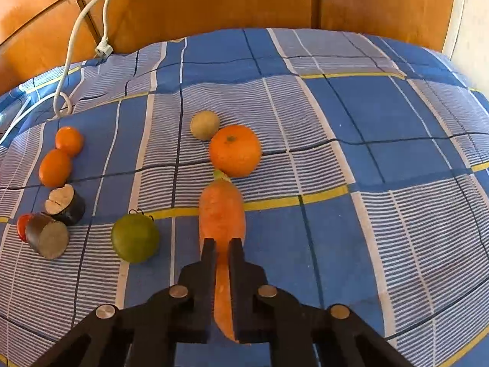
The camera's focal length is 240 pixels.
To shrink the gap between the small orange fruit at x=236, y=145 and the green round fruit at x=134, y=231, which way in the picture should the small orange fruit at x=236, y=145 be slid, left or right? left
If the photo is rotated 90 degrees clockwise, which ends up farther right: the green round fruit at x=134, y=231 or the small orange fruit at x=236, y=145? the small orange fruit
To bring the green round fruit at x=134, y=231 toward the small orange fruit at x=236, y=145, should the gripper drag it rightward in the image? yes
